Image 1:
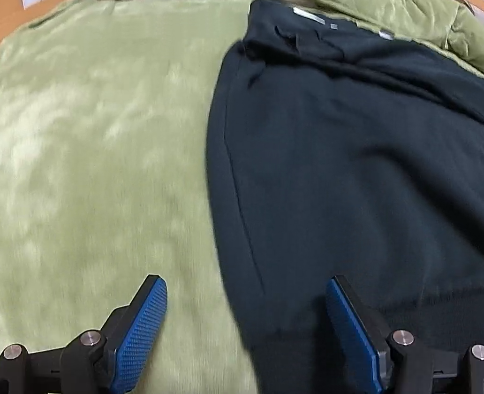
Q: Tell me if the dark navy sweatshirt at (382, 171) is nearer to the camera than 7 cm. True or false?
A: false
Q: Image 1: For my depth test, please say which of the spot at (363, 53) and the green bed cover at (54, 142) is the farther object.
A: the spot at (363, 53)
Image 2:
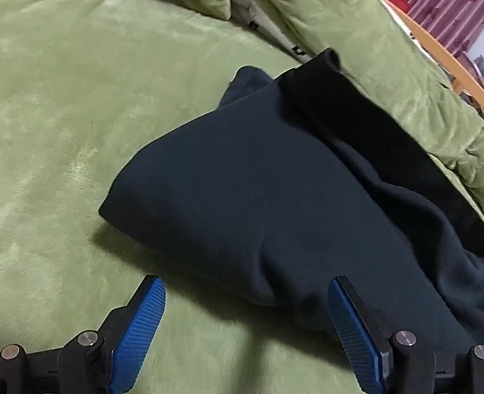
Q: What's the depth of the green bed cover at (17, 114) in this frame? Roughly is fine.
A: 16 cm
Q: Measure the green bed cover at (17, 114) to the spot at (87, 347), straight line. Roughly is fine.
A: 19 cm
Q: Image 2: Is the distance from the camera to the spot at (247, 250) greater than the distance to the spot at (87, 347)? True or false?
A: true
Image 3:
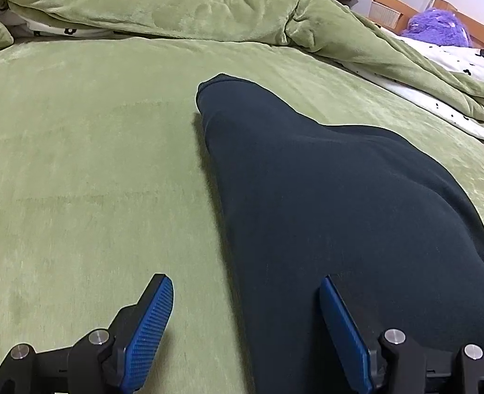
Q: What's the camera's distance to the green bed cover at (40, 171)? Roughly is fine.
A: 21 cm
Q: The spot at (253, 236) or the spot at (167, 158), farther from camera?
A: the spot at (167, 158)
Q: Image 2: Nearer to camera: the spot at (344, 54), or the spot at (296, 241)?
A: the spot at (296, 241)
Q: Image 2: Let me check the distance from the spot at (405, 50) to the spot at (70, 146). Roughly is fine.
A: 75 cm
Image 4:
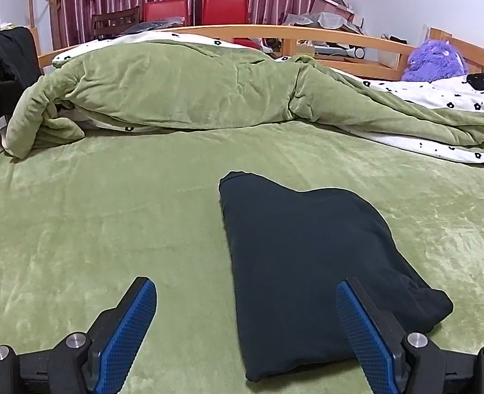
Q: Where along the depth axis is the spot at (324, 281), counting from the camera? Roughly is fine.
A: 35 cm
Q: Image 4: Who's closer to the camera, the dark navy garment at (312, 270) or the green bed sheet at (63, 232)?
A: the dark navy garment
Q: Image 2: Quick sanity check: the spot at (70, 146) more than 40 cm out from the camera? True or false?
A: false
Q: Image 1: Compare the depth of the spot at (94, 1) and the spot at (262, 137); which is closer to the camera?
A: the spot at (262, 137)
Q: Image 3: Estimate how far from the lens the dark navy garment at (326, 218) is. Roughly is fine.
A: 15 cm
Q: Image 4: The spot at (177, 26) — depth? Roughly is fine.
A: 172 cm
